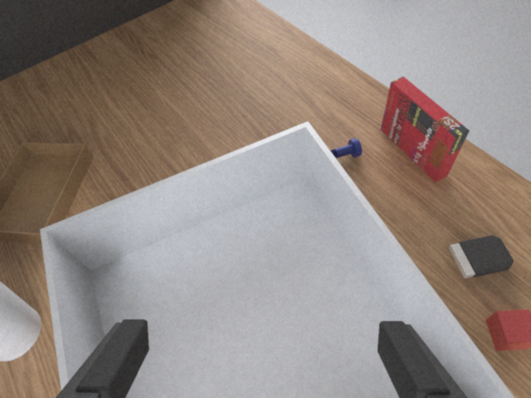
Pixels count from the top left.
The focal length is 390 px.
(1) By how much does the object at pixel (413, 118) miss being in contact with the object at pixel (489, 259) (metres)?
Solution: About 0.080 meters
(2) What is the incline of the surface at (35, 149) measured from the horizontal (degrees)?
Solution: About 90°
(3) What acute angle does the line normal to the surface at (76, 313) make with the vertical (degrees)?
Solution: About 90°
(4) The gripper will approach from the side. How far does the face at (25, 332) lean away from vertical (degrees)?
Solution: About 6°
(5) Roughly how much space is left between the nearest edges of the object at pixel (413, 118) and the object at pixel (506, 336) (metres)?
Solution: About 0.158 meters
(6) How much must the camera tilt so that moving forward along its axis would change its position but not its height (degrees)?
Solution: About 56°
